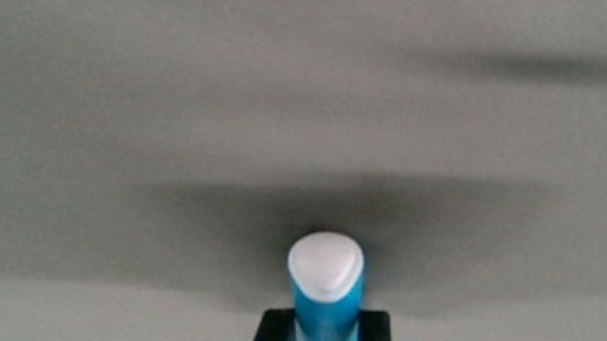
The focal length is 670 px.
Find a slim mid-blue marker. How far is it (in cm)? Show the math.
Position in the image: (322, 338)
Edge pixels: (298, 339), (358, 339)
Size in pixels = 358 - 298 = 60 px
Physical size ≈ 1.4 cm
Depth = focal length × physical size / size in pixels = 670 × 1.4 / 60 = 15.6 cm
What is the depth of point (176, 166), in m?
0.119
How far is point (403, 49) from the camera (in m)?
0.095
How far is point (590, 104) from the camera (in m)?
0.103
